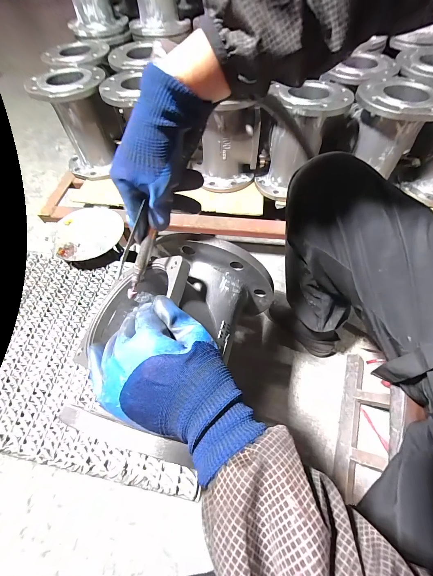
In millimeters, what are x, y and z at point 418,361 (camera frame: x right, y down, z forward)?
(259, 94, 320)

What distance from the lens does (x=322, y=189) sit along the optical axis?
1.256ft

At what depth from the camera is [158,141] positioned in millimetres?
225

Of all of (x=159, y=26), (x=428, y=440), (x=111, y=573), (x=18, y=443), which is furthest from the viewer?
(x=159, y=26)

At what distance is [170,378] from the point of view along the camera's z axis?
0.191 m

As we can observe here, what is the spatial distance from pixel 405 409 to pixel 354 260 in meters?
0.243

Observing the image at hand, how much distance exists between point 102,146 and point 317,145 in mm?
650

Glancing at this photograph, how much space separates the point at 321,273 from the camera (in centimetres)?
42.7

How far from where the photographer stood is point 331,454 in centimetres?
54.4

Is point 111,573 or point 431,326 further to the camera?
point 111,573

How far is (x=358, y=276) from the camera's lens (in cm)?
36.4

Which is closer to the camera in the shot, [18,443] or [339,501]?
[339,501]

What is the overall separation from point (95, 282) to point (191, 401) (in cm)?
45.6

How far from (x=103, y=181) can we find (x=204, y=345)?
82.9 cm

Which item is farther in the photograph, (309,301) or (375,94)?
(375,94)

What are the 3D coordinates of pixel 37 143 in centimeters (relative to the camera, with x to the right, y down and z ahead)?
(-88.4, -71.8, 123.9)

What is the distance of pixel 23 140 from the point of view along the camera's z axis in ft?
4.076

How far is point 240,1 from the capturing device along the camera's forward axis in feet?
0.559

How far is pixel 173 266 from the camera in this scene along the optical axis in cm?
29.8

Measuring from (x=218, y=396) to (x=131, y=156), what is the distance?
0.226 m

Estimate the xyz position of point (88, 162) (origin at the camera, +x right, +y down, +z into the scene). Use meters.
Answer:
(-0.424, -0.416, 0.828)

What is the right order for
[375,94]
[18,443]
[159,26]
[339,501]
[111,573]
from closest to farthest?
[339,501]
[18,443]
[111,573]
[375,94]
[159,26]

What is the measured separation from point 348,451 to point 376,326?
0.318 meters
